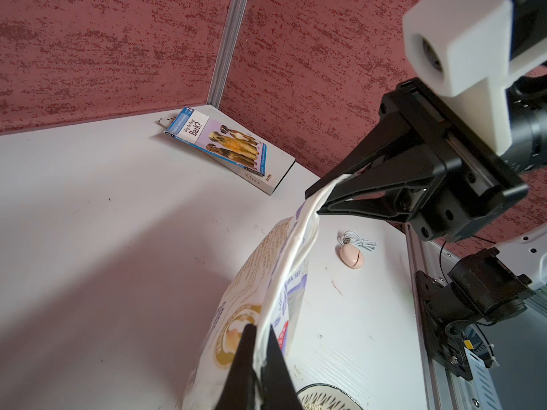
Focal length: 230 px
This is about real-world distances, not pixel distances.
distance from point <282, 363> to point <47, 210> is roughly 35.7 cm
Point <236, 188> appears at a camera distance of 48.3 cm.
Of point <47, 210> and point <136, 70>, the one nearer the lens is point <47, 210>.
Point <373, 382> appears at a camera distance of 31.4 cm.
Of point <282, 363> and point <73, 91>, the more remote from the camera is point <73, 91>.
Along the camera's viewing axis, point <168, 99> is 63.6 cm out.
